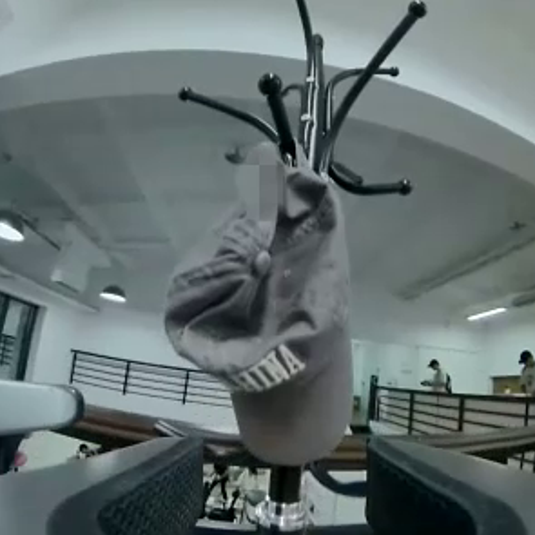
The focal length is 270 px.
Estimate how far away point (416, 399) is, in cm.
445.9
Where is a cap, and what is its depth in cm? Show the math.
Position in the image: (258, 305)
Edges: (165, 308), (346, 302)
Apparent size = √((346 - 165)² + (308 - 302)²) = 181 px
True size ≈ 12.2 cm
Depth = focal length × true size / apparent size = 270 × 12.2 / 181 = 18.2 cm
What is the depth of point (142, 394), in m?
5.23
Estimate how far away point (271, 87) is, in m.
0.21
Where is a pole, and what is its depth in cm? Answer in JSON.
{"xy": [282, 517], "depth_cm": 21.5}
